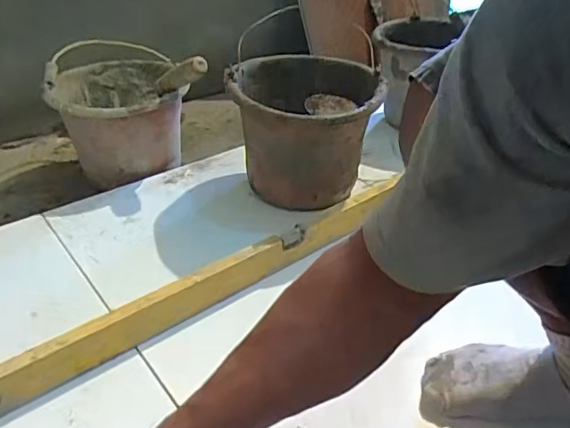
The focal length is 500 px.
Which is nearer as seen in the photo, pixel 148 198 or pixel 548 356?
pixel 548 356

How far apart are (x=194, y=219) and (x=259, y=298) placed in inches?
8.97

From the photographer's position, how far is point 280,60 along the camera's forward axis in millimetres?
944

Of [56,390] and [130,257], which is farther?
[130,257]

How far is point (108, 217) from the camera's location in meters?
0.85

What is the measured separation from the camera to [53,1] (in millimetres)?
1269

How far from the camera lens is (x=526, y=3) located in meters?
0.21

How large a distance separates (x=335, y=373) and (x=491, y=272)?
0.13 metres

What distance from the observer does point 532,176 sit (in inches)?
9.76

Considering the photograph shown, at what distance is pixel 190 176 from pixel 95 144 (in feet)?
0.61

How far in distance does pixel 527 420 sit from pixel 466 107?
0.40 meters

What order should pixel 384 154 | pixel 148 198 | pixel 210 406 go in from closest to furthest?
pixel 210 406 → pixel 148 198 → pixel 384 154

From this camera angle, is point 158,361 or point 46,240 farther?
point 46,240

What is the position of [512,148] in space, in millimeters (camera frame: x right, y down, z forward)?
(108, -31, 240)

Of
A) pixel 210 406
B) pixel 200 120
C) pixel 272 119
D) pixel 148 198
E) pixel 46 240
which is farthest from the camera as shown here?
pixel 200 120

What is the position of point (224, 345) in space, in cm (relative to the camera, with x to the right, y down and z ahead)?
(-7.9, 17.3, 66.1)

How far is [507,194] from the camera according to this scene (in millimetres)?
256

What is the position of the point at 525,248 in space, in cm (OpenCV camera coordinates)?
(13.7, 2.0, 28.6)

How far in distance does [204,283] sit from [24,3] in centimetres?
102.3

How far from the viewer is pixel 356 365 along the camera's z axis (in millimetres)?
358

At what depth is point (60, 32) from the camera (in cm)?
141.6

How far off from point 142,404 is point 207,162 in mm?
569

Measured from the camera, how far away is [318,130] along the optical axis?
2.372 ft
